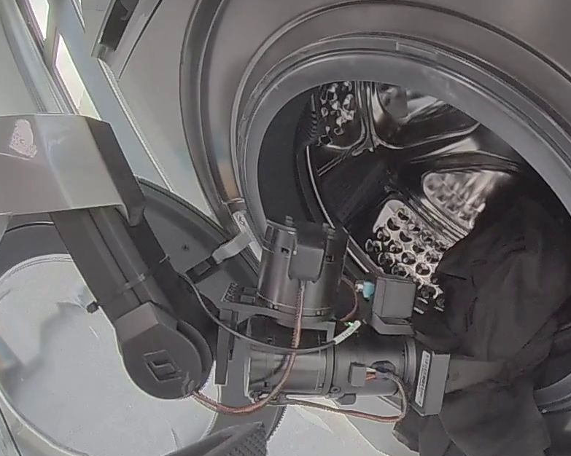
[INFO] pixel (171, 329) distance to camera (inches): 9.1
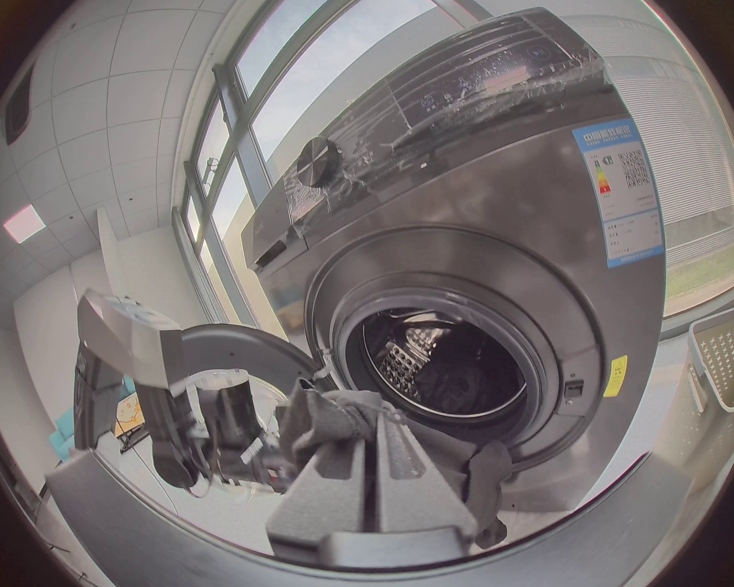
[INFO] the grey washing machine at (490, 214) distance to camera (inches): 5.5
